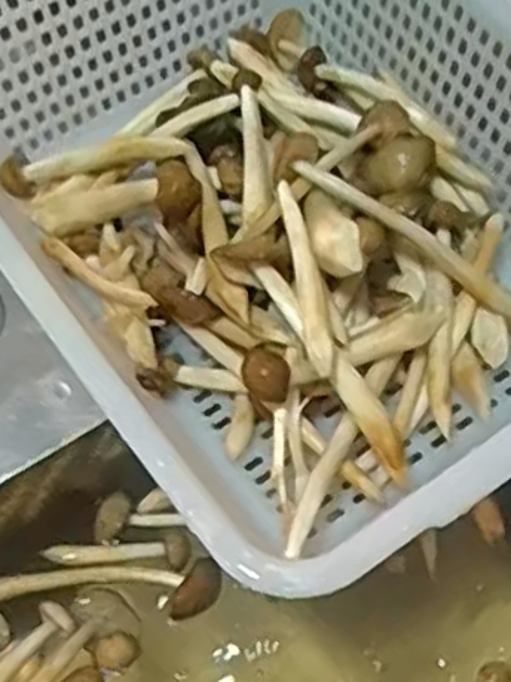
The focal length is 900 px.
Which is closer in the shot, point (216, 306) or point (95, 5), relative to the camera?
point (216, 306)

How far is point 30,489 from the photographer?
573 millimetres

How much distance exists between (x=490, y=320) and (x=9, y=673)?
1.128ft

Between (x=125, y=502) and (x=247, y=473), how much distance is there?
109 millimetres

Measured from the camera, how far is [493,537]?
55.2 cm

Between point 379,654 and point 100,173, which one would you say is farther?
point 100,173

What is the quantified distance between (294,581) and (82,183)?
0.312m

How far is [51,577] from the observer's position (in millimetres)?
545

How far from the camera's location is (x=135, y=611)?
52.8 centimetres

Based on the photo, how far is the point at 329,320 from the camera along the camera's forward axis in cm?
47.5

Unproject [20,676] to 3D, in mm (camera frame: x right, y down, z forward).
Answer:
(-138, 195, 509)

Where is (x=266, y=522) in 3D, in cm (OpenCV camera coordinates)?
(0.6, 10.0, 48.9)

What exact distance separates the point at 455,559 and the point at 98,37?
15.11 inches

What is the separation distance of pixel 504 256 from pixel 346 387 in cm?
15.7

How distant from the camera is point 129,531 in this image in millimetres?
557

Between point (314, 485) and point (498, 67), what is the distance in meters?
0.250

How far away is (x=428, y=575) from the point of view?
1.776 feet

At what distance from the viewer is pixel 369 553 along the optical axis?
36.3 centimetres

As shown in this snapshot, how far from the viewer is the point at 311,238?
48.1cm

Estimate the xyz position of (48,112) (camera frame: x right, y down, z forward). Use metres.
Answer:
(-0.127, -0.138, 0.592)

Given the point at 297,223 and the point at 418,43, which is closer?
the point at 297,223
